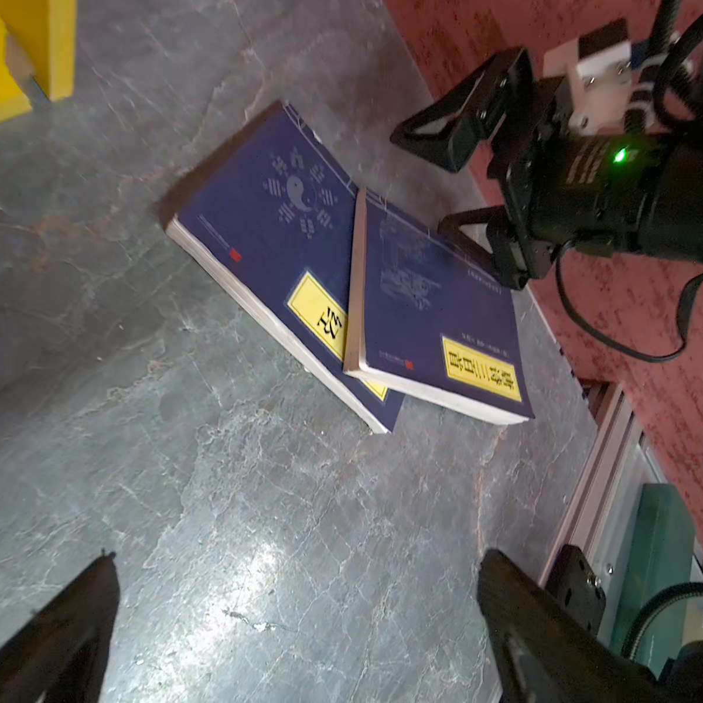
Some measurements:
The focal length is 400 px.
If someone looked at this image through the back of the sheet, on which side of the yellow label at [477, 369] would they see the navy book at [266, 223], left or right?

right

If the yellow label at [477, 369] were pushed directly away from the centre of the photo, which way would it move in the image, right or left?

right

